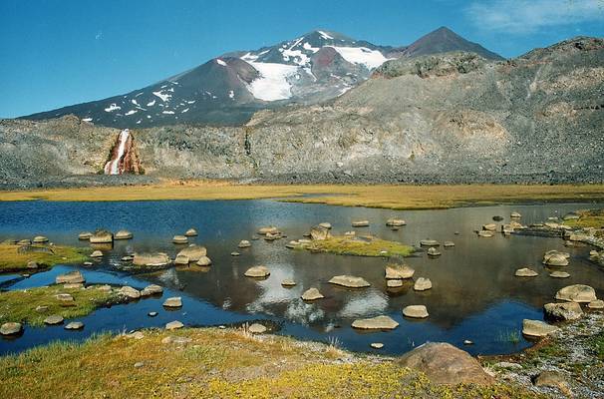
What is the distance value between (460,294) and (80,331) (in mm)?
25029

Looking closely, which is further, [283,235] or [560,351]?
[283,235]

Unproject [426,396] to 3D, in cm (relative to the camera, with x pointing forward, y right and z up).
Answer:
(1551, 404, -641)

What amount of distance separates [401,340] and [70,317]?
19.6m

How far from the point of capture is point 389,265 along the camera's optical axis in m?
39.0

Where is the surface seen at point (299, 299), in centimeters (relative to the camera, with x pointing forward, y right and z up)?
(3338, -17, -702)

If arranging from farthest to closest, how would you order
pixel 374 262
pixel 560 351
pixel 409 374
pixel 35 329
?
pixel 374 262
pixel 35 329
pixel 560 351
pixel 409 374

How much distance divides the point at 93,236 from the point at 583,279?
51247 millimetres

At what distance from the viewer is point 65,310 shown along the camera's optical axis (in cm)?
2970

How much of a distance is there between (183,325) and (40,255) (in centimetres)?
2775

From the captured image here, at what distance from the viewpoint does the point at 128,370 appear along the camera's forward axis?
59.7ft

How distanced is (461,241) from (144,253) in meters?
35.3

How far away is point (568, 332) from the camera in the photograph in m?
25.0

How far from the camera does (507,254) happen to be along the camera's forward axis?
48375 mm

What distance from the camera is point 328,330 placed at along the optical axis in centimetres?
2691

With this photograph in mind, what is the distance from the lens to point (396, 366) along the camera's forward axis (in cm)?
1814

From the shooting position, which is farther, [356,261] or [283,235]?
[283,235]

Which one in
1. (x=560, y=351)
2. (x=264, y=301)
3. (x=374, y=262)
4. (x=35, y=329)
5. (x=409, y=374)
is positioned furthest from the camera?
(x=374, y=262)

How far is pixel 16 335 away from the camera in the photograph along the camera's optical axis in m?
25.6

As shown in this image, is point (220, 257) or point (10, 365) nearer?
point (10, 365)

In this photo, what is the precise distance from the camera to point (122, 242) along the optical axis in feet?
190

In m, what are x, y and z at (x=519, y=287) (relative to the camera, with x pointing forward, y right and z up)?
(36.28, 16.60, -6.72)

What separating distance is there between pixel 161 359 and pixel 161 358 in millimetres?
130
